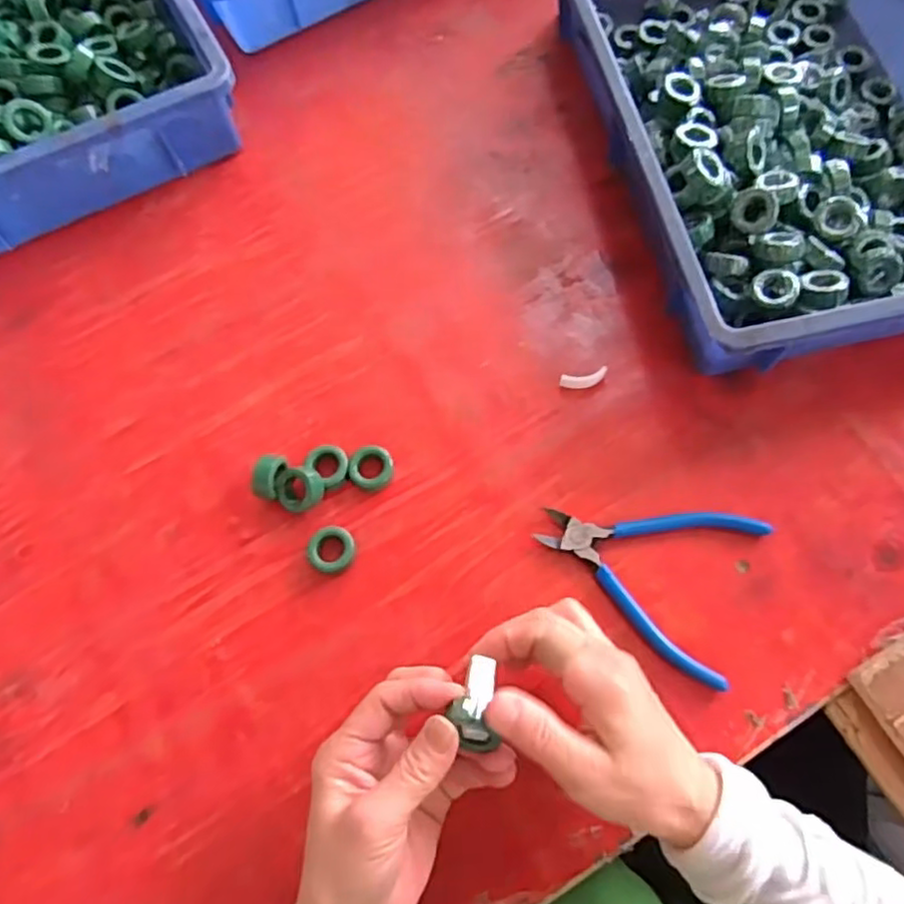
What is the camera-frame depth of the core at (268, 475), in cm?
46.3
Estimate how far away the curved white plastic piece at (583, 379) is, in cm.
50.0
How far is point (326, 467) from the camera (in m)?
0.467
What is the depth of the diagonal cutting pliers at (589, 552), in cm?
45.0
